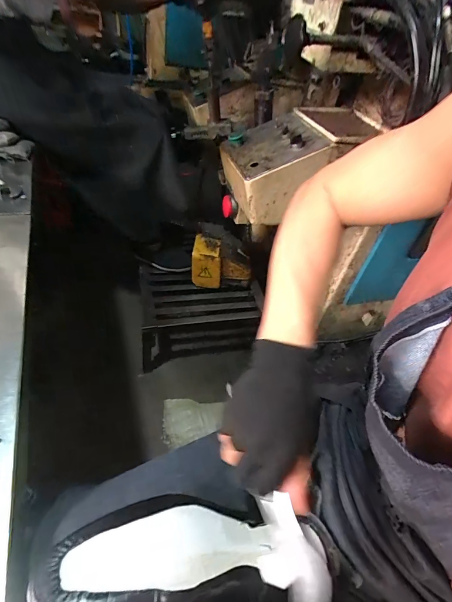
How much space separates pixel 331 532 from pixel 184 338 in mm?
1016

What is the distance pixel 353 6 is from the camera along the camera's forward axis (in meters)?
0.613

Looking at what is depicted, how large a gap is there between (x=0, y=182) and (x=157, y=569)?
29.57 inches

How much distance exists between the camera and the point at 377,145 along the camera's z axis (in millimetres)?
330

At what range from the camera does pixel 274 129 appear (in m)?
0.875

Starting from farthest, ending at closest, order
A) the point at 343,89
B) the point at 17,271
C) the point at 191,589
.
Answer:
1. the point at 343,89
2. the point at 17,271
3. the point at 191,589

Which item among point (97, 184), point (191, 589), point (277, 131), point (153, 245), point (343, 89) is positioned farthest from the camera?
point (153, 245)

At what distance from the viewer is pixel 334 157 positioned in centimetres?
79.7

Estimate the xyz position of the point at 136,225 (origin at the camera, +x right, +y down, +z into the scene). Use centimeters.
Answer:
(-36.1, -30.6, 133.3)

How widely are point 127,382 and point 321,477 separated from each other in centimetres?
97.5

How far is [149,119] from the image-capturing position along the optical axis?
0.983m

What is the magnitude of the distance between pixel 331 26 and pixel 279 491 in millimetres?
811

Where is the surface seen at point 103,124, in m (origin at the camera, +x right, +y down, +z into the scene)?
(-0.328, -0.474, 0.886)

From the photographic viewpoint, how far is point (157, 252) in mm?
1320

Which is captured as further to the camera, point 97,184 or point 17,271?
point 97,184

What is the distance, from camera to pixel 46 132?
2.893 feet

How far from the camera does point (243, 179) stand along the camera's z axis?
2.603ft

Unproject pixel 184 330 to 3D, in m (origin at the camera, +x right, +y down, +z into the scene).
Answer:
(-0.167, 0.120, 1.335)

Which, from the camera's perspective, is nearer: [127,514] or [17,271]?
[127,514]

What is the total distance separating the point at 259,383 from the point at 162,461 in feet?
0.605

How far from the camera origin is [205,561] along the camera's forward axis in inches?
11.33

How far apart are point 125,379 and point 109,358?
0.326 feet

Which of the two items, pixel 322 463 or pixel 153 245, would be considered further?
pixel 153 245
